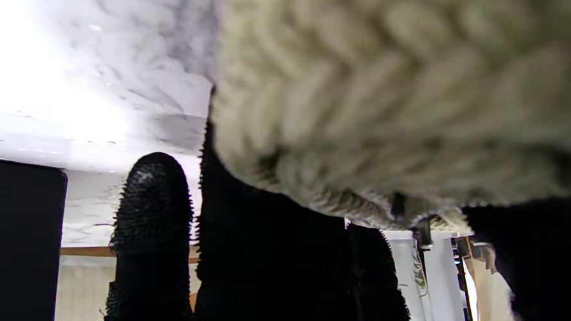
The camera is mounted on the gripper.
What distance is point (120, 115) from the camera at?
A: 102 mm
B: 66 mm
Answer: A
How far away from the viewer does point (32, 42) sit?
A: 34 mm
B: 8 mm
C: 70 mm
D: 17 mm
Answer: C
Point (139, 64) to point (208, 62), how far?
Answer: 14 mm
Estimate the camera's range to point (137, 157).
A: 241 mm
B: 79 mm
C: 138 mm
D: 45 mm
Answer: C
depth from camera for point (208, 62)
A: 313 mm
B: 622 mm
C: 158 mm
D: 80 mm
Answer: D
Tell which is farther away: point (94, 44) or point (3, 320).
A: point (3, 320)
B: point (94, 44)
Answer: A
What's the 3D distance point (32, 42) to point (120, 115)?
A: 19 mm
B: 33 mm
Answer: B
